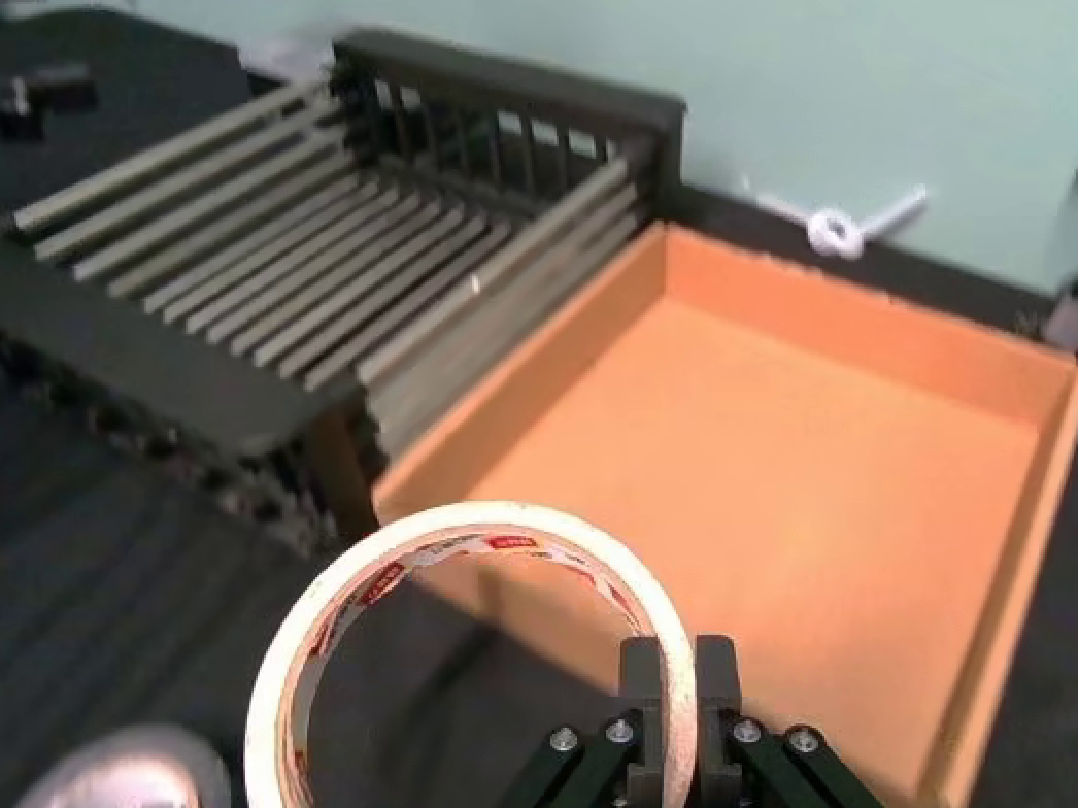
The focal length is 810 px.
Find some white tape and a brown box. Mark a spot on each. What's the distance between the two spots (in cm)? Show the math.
White tape: at (470, 681), depth ≈ 26.6 cm
Brown box: at (767, 440), depth ≈ 34.3 cm
Offset across the image ≈ 13.3 cm
Depth offset = 34.3 - 26.6 = 7.7 cm
Distance = √(offset across the image² + depth offset²) = √(13.3² + 7.7²) = 15.4 cm
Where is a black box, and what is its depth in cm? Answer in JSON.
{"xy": [353, 258], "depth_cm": 43.1}
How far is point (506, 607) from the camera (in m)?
0.27
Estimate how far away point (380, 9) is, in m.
0.57
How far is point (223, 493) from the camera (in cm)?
31.8
